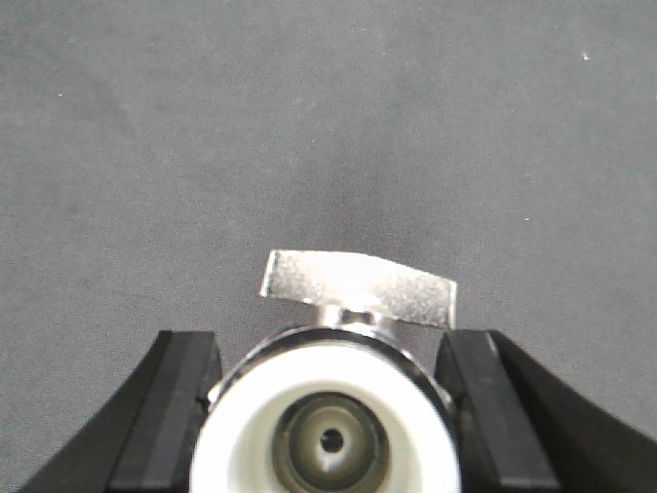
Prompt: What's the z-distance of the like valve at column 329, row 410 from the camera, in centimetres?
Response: Close to 11.3 centimetres.

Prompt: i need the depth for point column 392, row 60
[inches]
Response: It's about 23.4 inches away.

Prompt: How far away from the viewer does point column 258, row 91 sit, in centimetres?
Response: The camera is 55.5 centimetres from point column 258, row 91.

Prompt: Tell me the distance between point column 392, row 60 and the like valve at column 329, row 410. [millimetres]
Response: Straight line: 542 millimetres.

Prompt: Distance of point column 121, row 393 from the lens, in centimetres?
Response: Its depth is about 9.3 centimetres.

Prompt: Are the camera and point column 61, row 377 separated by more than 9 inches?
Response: yes

